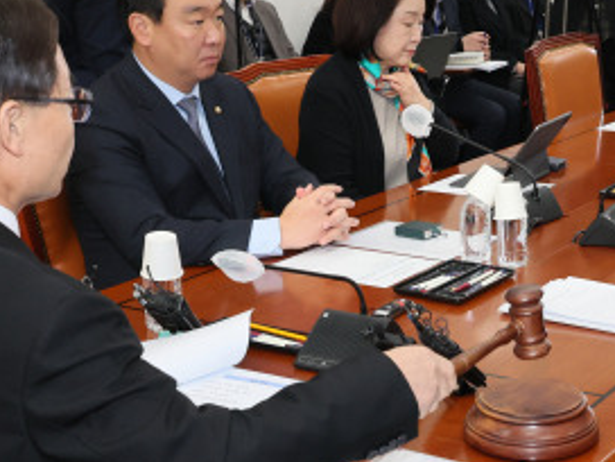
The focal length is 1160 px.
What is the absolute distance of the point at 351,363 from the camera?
1.31 meters

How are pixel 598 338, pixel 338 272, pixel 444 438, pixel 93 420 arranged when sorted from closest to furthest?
1. pixel 93 420
2. pixel 444 438
3. pixel 598 338
4. pixel 338 272

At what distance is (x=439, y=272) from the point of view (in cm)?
217

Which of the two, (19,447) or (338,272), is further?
(338,272)

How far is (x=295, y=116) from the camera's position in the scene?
132 inches

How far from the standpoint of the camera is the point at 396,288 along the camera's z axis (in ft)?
6.94

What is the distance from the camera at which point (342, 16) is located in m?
3.14

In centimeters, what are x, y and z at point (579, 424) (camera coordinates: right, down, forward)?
(35, 25, 145)

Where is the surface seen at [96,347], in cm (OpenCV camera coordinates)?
(-20, 11, 114)

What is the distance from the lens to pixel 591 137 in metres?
3.58

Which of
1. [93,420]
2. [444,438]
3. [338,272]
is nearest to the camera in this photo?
[93,420]

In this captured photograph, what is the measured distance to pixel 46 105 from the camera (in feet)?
4.24

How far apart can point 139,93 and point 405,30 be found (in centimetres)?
88

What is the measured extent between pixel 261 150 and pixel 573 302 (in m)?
1.16

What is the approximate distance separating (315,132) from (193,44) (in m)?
0.66

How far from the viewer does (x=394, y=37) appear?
3.14 meters

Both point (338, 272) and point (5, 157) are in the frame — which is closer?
point (5, 157)

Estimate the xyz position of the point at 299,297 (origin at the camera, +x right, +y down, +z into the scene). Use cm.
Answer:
(-1, 12, 212)

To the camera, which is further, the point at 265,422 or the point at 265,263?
the point at 265,263

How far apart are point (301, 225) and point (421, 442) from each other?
957mm

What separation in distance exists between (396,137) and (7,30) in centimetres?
211

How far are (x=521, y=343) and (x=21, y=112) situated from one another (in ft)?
2.59

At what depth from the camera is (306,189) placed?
8.34ft
